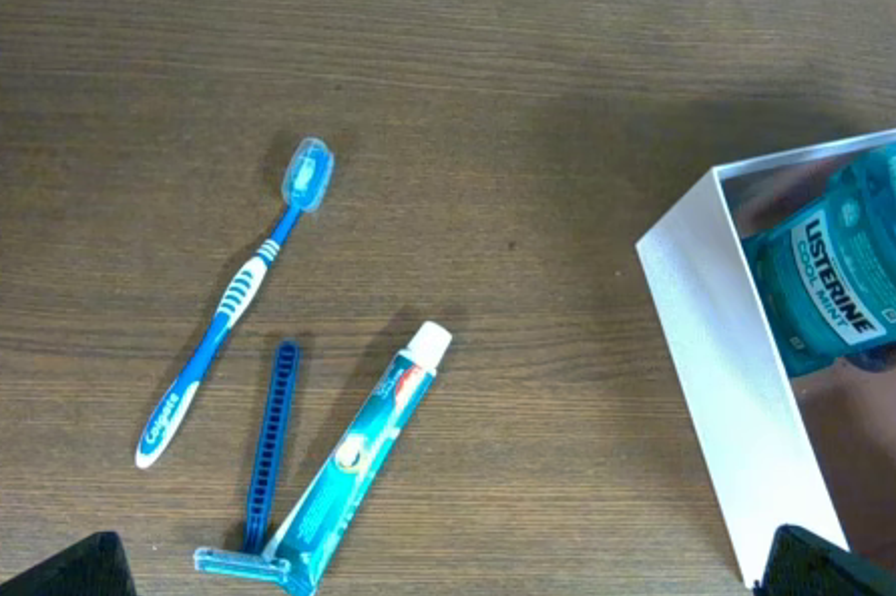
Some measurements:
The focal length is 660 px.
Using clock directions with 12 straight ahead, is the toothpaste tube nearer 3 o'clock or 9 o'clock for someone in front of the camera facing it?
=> 3 o'clock
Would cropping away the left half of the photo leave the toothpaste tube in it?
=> no
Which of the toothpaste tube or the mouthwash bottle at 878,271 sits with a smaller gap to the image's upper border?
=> the mouthwash bottle
